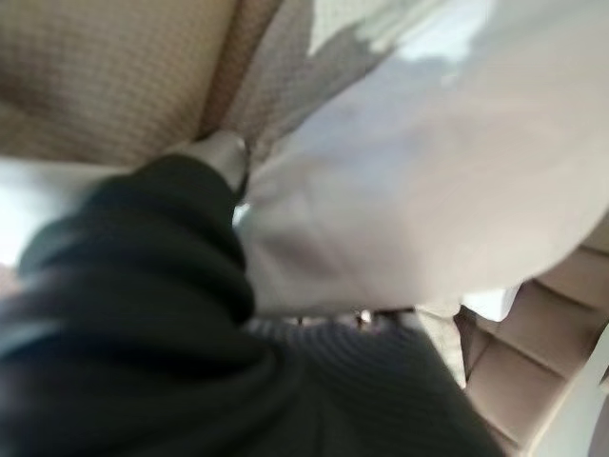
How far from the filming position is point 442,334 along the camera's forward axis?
0.784 m

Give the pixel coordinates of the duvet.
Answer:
(429, 190)

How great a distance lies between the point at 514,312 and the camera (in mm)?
773
